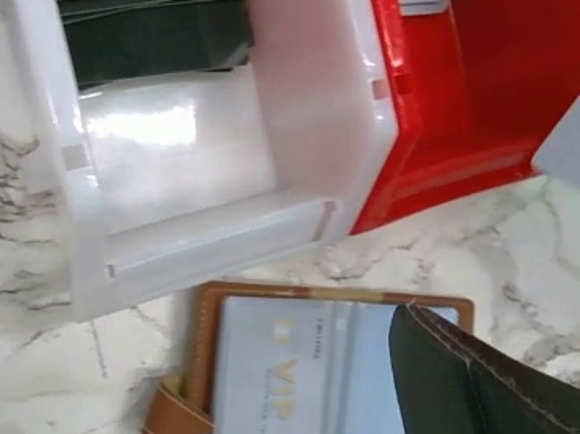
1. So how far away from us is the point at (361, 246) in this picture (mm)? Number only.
341
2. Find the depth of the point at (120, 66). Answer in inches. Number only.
10
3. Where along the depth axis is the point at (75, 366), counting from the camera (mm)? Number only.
272
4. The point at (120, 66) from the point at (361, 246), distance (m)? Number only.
0.15
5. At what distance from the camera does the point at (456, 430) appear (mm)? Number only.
112
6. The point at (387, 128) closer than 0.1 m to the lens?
No.
